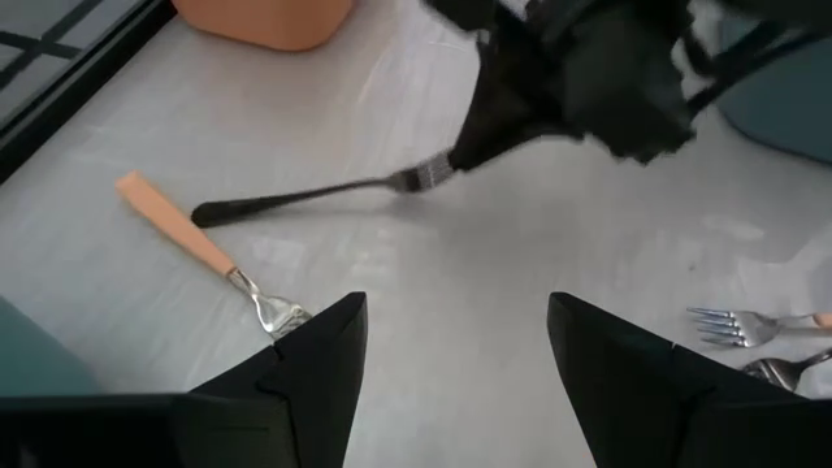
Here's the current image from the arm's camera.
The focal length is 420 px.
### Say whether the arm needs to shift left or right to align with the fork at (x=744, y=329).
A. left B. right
B

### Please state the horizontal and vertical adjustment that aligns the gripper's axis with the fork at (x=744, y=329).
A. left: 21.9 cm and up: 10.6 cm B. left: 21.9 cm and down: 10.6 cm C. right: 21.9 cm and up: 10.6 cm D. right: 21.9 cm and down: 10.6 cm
D

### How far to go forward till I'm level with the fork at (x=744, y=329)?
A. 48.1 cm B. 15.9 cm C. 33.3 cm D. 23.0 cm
B

